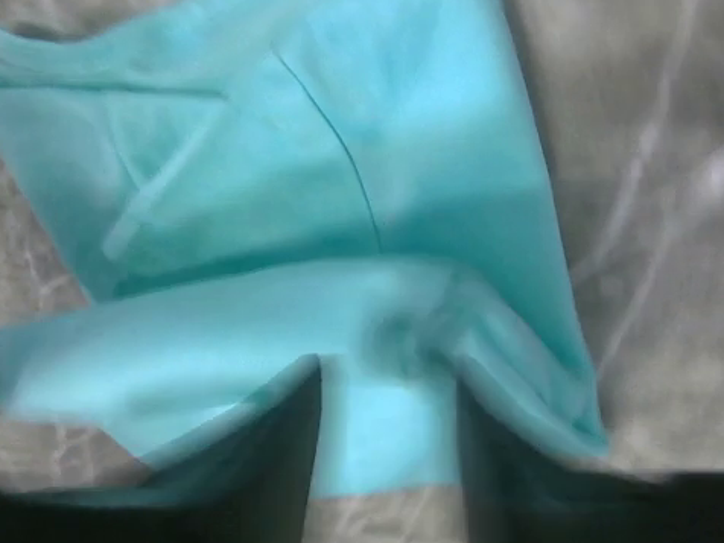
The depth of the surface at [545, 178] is nine inches.
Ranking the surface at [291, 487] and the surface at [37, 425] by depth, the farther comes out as the surface at [37, 425].
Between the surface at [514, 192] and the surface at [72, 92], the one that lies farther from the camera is the surface at [72, 92].
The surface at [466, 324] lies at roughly eight inches from the camera.
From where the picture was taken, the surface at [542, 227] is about nine inches away.
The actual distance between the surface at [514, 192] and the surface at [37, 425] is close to fifteen inches.
